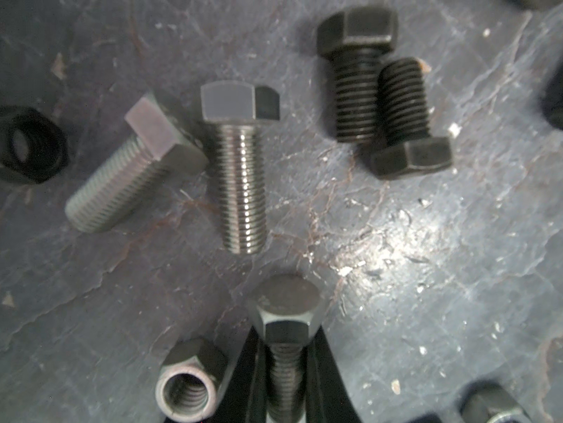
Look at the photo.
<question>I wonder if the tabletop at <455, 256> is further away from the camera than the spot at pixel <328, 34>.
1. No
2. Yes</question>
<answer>2.</answer>
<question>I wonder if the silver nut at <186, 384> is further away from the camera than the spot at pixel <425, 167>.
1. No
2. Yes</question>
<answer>2.</answer>
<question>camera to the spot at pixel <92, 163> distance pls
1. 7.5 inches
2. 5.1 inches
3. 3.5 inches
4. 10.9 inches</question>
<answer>3.</answer>
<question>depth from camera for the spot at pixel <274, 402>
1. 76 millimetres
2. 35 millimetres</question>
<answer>1.</answer>
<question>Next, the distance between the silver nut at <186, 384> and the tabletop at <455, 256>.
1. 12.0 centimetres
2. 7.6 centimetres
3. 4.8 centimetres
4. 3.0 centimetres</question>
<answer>1.</answer>
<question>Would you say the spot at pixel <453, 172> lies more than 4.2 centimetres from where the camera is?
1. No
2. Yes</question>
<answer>2.</answer>
